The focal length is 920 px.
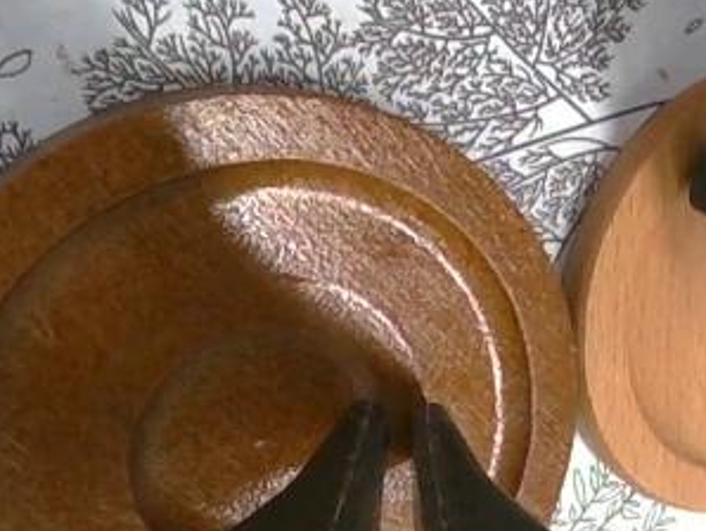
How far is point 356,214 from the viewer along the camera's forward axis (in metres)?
0.14

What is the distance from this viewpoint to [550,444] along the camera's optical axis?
0.510 feet

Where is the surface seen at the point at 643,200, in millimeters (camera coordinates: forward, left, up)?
(158, -50, 11)

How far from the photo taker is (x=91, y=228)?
0.407 ft

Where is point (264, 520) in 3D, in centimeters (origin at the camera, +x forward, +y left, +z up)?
(9.4, 0.9, -2.6)

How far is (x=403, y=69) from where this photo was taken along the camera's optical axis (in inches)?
5.72

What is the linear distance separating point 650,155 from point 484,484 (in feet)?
0.25

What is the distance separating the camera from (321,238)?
137 mm

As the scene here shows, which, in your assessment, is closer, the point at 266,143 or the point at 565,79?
the point at 266,143

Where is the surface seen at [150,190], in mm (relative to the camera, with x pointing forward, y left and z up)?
(126, 27, 10)

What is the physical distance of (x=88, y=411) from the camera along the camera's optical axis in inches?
5.16

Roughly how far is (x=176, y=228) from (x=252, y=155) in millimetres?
15

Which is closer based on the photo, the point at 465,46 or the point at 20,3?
the point at 20,3

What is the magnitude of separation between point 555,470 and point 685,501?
0.125 ft

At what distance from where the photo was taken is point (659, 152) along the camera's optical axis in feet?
0.51

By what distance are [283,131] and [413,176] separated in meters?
0.02

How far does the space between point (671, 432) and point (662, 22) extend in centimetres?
7.6

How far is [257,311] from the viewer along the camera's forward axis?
13.7 centimetres

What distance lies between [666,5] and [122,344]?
0.11 meters

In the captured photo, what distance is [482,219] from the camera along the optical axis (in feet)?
0.47

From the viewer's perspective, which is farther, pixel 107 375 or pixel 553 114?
pixel 553 114
